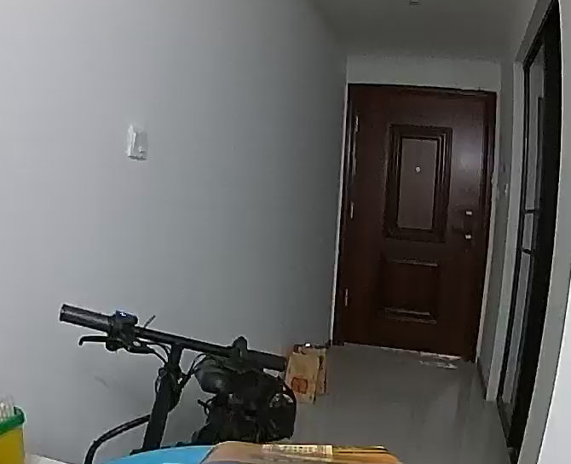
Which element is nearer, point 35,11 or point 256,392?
point 35,11

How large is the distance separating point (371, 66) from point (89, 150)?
11.083 feet

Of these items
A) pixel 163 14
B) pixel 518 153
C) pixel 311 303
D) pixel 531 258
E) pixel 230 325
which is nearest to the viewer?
pixel 163 14

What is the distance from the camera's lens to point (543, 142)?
2366 mm

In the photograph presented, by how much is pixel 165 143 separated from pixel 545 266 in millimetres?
1796

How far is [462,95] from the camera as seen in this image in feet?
13.102

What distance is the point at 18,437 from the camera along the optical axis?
0.570 metres

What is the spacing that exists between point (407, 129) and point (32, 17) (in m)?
3.496

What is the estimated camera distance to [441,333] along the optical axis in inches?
161.07

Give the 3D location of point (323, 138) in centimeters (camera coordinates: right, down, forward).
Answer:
(26.1, -66.4, 366.7)

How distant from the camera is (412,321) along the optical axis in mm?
4168

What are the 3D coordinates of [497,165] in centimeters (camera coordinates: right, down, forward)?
(161.0, -56.2, 381.0)

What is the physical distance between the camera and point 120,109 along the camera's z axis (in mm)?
1413

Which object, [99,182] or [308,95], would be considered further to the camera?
[308,95]

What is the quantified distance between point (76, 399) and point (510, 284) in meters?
2.711

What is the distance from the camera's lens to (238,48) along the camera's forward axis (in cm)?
213.5

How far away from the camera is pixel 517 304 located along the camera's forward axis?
9.320 ft

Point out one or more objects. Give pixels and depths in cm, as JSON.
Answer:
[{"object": "bicycle", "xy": [216, 388], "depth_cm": 135.5}]
